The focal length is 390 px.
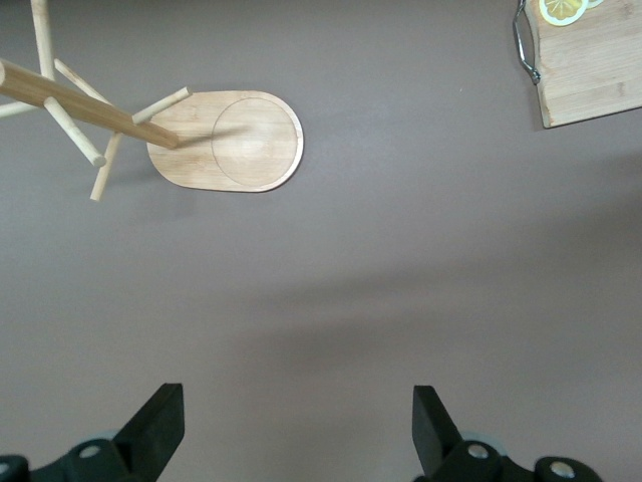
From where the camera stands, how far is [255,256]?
0.512 m

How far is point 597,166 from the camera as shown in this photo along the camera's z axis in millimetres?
483

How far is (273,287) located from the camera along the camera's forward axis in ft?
1.703

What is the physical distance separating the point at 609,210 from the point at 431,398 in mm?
494

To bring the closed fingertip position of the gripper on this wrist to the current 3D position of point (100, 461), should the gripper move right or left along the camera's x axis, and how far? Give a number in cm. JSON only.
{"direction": "left", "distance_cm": 4.8}

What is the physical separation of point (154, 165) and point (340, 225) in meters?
0.247

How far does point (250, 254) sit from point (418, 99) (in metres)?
0.289

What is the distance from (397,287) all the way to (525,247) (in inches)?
6.81

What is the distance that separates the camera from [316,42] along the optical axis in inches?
18.61

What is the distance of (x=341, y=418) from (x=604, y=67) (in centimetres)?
55.8

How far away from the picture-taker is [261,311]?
1.723 feet

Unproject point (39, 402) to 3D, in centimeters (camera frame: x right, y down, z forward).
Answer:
(-41.2, 22.7, 55.8)

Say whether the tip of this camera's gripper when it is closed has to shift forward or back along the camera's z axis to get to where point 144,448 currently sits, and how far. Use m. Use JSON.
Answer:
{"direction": "back", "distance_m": 0.046}

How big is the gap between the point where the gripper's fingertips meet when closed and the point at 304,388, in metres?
0.402

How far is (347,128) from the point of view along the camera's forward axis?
48.3cm

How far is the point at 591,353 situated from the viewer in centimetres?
52.6

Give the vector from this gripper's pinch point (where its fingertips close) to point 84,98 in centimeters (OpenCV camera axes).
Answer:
(-18.4, -18.1, 14.8)

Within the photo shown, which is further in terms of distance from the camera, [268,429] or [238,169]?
[268,429]

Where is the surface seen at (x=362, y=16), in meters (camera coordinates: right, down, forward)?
(0.047, -0.278, 0.469)

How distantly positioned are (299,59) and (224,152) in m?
0.146

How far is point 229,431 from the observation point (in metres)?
0.555

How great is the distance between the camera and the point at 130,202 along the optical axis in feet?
1.660

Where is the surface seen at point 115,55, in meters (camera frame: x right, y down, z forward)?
(-0.261, -0.237, 0.482)
